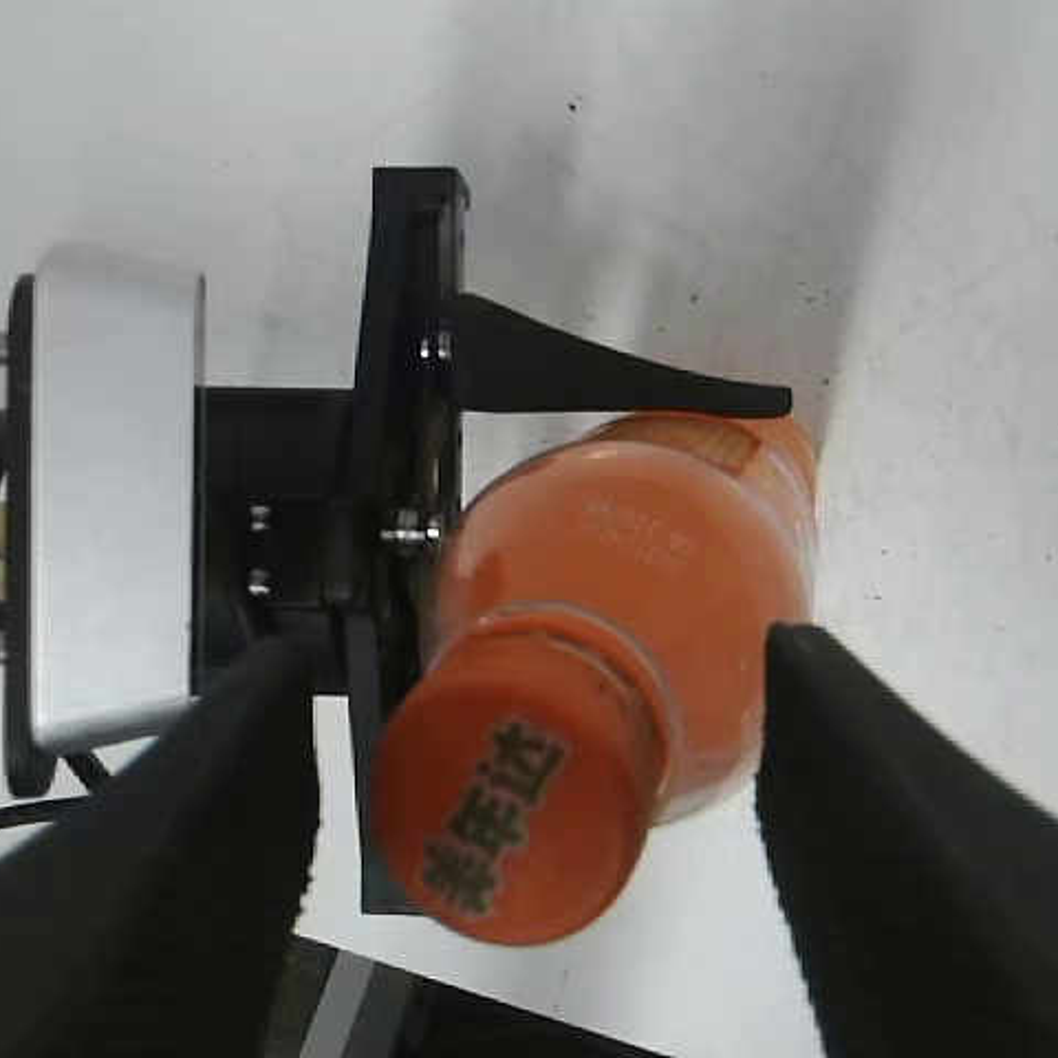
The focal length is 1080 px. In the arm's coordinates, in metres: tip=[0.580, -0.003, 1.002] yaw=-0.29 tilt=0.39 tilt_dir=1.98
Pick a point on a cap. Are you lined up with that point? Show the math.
Cap: pixel (521, 805)
Going straight down, the gripper lands at: (541, 715)
Error right in the image ≈ 0.003 m
Error up in the image ≈ -0.002 m
Image right, in the arm's axes = (cos(yaw), sin(yaw)) = (cos(-0.29), sin(-0.29)) = (0.958, -0.286)
Image up, in the arm's axes = (-sin(yaw), cos(yaw)) = (0.286, 0.958)
Move = error right * image right + error up * image up = 0.003 * (0.958, -0.286) + (-0.002) * (0.286, 0.958) = (0.002, -0.003) m
Target = tip + move = (0.580, -0.003) + (0.002, -0.003) = (0.582, -0.006) m
Distance to move = sqrt(0.002^2 + (-0.003)^2) = 0.004 m
Lined up (within 0.02 m)? 0.004 < 0.02, so yes
